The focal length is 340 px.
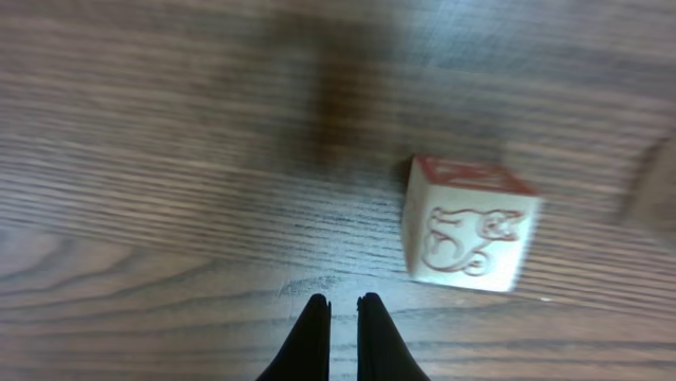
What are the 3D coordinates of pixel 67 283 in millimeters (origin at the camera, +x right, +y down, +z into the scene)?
(-121, 41, 150)

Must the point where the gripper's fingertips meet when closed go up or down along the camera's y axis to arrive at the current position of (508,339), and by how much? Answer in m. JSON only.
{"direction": "down", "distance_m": 0.028}

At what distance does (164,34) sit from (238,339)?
0.412 ft

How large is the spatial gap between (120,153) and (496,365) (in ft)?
0.573

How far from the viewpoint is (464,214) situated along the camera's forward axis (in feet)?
0.299

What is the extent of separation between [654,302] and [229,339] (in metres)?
0.173

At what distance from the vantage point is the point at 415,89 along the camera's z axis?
110mm

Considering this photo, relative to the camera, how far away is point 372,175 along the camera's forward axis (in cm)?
12.1

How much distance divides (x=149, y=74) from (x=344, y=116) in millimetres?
67

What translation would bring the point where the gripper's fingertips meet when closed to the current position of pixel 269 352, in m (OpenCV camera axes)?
(-0.031, 0.040, 0.060)

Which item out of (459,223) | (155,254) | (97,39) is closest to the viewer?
(459,223)

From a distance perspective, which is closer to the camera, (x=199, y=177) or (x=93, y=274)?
(x=199, y=177)

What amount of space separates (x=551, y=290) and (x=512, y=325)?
21mm

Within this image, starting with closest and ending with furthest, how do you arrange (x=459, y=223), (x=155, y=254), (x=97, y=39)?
(x=459, y=223), (x=97, y=39), (x=155, y=254)

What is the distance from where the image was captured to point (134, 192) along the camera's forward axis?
0.131m

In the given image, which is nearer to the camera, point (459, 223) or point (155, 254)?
point (459, 223)

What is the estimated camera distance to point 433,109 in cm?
11.1

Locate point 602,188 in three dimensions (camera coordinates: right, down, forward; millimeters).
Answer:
(90, -1, 116)

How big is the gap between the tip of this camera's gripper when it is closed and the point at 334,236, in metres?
0.039

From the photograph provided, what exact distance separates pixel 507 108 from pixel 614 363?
0.392 ft

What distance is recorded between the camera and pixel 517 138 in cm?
11.2

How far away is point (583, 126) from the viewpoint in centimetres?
10.9

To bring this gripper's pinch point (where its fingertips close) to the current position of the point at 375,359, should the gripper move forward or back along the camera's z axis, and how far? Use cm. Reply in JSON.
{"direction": "back", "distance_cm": 3.3}

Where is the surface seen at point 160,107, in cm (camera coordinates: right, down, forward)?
(-6.2, -2.9, 11.9)

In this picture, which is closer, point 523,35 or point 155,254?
point 523,35

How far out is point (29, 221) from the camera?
0.140 meters

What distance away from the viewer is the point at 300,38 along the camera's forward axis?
0.351 ft
